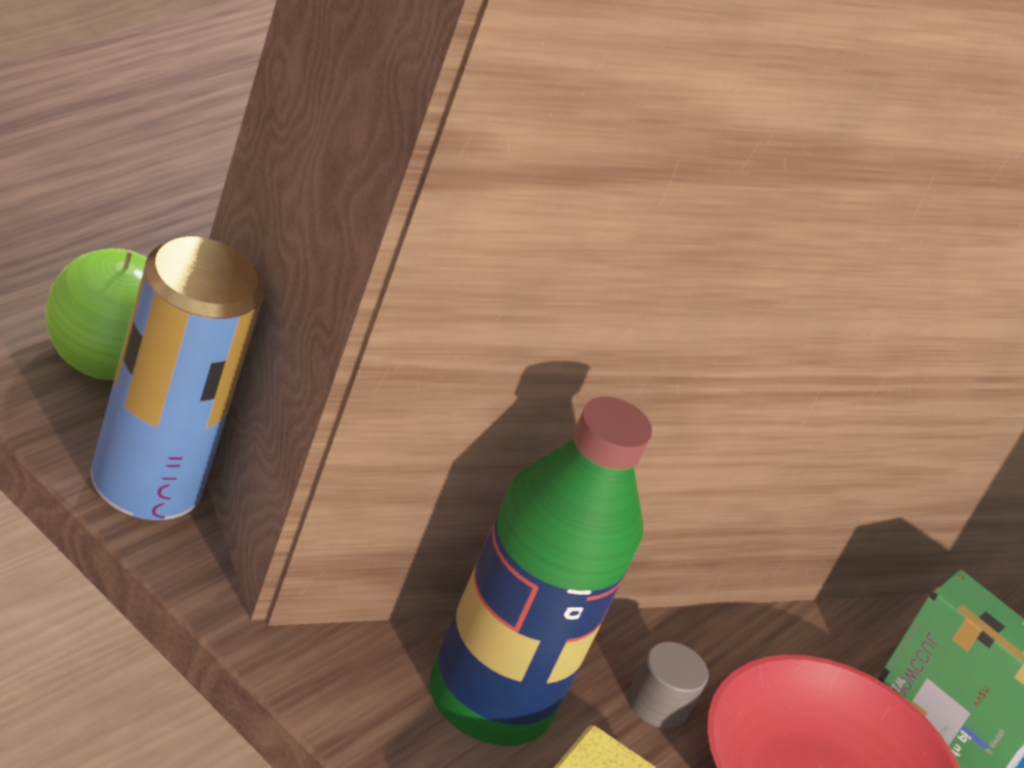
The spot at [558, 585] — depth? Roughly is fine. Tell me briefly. 0.92 m, roughly.
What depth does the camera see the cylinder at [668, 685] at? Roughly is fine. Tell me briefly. It's 1.01 m away.
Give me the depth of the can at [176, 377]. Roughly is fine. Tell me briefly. The can at [176, 377] sits about 0.96 m away.
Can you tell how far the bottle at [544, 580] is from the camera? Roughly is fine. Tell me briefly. About 0.92 m from the camera.
